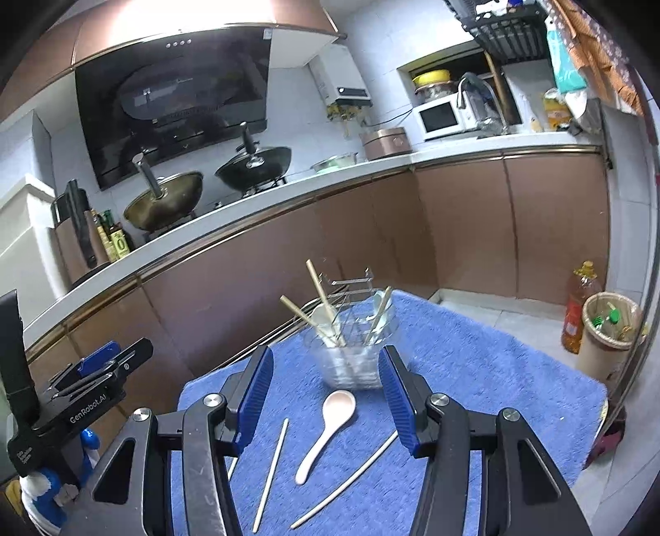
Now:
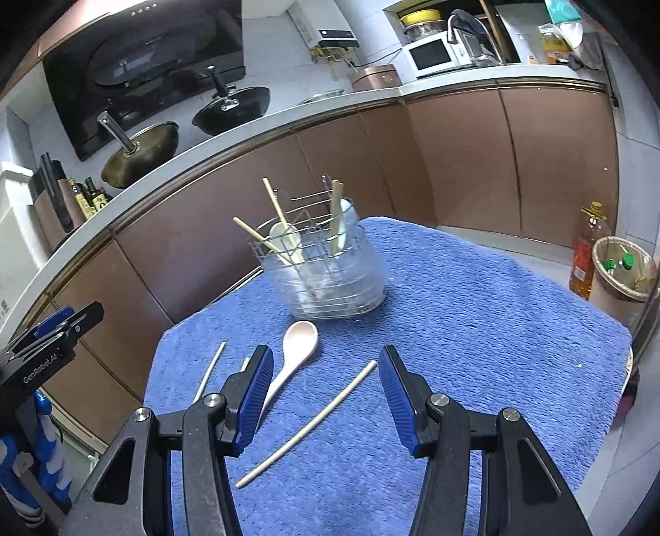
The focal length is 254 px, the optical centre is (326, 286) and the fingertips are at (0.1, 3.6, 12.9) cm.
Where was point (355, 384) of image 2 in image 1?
[389, 443]
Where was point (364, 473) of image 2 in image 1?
[402, 507]
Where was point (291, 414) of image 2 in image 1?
[336, 467]
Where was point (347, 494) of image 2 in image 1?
[390, 524]
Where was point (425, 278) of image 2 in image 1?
[440, 354]
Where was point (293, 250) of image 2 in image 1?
[339, 335]
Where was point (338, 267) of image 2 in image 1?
[373, 349]
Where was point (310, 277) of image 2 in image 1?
[350, 356]
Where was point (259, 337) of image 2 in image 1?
[293, 400]
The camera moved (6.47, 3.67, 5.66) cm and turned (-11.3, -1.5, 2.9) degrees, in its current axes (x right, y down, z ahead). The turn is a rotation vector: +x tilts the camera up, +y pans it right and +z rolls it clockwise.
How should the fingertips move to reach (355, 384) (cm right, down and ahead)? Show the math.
Match in image 1: (389, 443)
Lens distortion: too large to triangulate
Depth by eye ≈ 23.5 cm
Right of the camera ≈ 2.8 cm
Down from the camera ≈ 9.7 cm
Offset = (right, down, depth) - fingertips = (2.8, 9.7, 23.5) - (0.1, 3.6, 12.9) = (2.7, 6.1, 10.6) cm
Would closing now pinch that exact spot? no
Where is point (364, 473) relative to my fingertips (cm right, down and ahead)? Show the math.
Match in image 1: (402, 507)
Lens distortion: too large to triangulate
Depth by eye ≈ 16.1 cm
Right of the camera ≈ 3.0 cm
Down from the camera ≈ 15.0 cm
Offset = (right, down, depth) - fingertips = (3.0, 15.0, 16.1) - (0.1, 3.6, 12.9) = (2.9, 11.4, 3.2) cm
Would closing now pinch that exact spot? no
